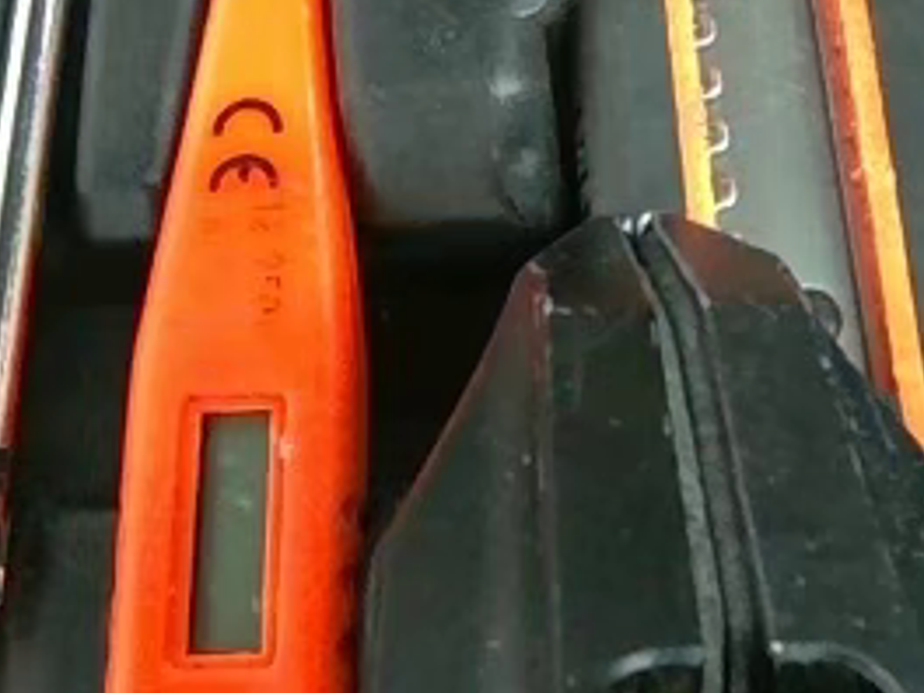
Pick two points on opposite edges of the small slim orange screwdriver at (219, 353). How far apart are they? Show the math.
Physical span ≈ 1.6 cm
Edge pixels: (133, 347), (360, 364)
Span in pixels = √((360 - 133)² + (364 - 347)²) = 228 px
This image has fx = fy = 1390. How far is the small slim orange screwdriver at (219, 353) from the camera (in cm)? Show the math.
Depth = focal length × physical span / span in pixels = 1390 × 1.6 / 228 = 9.8 cm
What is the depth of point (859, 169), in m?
0.104
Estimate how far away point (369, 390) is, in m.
0.108
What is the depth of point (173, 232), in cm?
10.3
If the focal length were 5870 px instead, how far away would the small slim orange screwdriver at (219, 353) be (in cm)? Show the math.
Depth = focal length × physical span / span in pixels = 5870 × 1.6 / 228 = 41.2 cm
